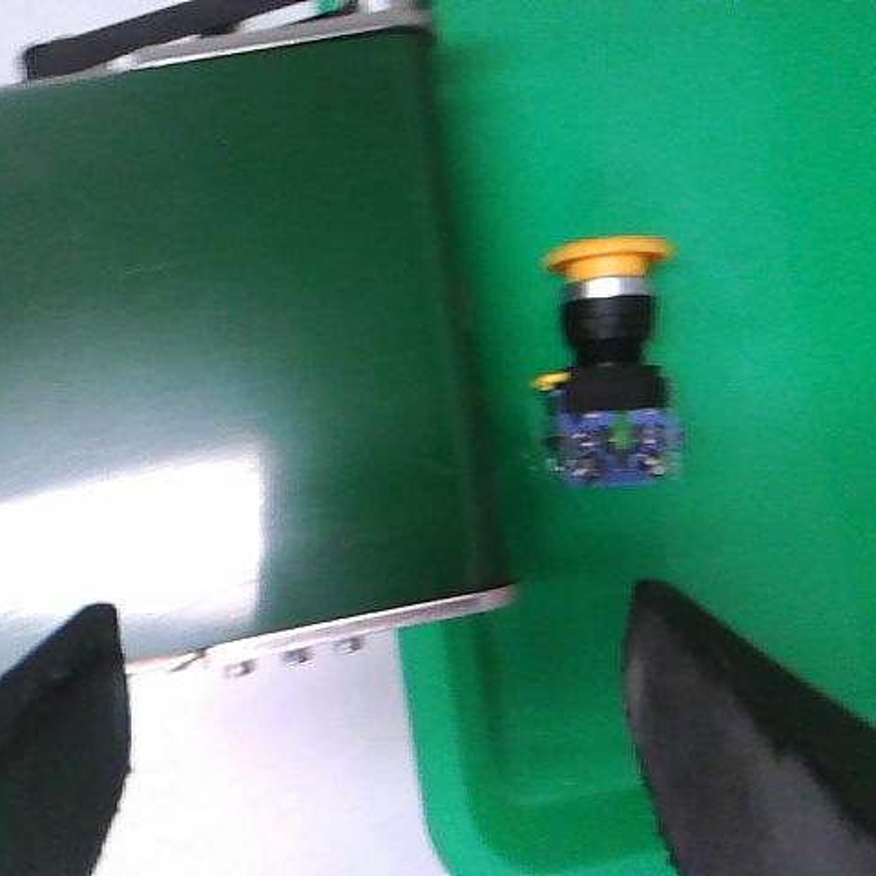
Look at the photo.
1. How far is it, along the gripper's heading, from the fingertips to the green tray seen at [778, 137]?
22.9 centimetres along the approach axis.
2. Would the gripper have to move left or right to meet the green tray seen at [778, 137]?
Looks like right.
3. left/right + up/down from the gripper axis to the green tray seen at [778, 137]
Shift 13.6 centimetres right and 5.1 centimetres up.
